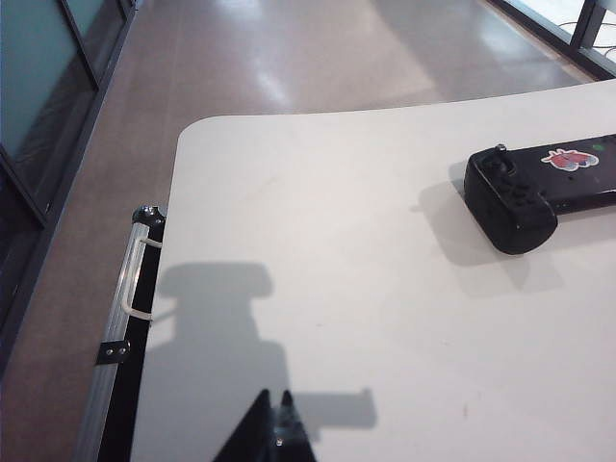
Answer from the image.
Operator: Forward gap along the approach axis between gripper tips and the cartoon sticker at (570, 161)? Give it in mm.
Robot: 334 mm
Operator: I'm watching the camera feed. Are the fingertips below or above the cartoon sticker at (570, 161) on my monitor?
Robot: below
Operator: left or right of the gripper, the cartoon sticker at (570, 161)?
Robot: right
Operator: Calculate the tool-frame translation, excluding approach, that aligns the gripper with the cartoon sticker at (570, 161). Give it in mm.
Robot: 246 mm right / 63 mm down
